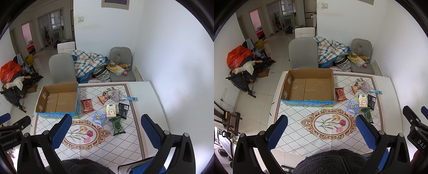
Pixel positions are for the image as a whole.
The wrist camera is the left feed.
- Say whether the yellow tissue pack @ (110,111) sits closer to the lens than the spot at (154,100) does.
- yes
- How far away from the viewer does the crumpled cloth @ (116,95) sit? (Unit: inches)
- 24.5in
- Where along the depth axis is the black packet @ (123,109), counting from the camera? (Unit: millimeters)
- 570mm
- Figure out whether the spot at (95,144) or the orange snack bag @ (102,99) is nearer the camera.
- the spot at (95,144)
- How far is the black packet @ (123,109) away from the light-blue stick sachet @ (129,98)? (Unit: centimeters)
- 10.2cm
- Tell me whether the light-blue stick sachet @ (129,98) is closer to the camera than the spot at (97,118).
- no
